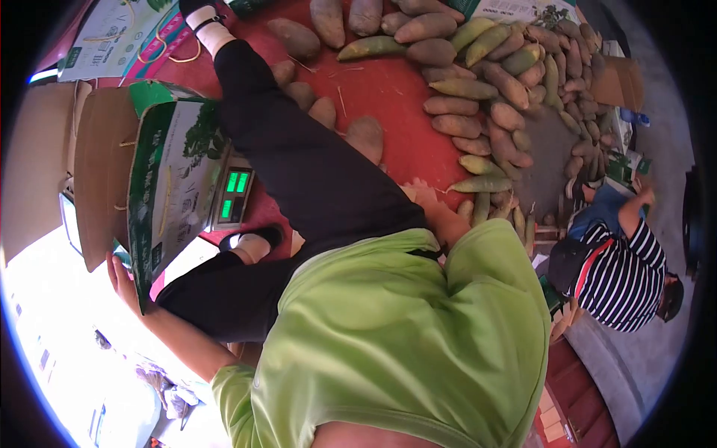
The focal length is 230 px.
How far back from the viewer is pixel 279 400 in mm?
177

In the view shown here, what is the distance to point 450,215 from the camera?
1.363 ft

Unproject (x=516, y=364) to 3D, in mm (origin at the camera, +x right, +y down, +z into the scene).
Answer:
(123, 106, 113)

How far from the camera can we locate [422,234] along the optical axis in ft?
1.130

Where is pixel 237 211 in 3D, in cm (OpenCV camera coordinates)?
(-33.8, -3.2, 61.7)

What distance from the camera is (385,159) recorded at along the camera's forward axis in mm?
632

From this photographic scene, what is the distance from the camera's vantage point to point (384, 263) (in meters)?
0.302

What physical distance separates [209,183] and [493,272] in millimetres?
565

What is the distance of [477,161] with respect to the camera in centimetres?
59.5

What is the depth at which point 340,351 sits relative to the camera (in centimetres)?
18.9

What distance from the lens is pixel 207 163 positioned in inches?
15.24

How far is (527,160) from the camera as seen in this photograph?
59.8 centimetres

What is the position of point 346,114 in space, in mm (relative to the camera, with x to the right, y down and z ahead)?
(-15, -291, 567)
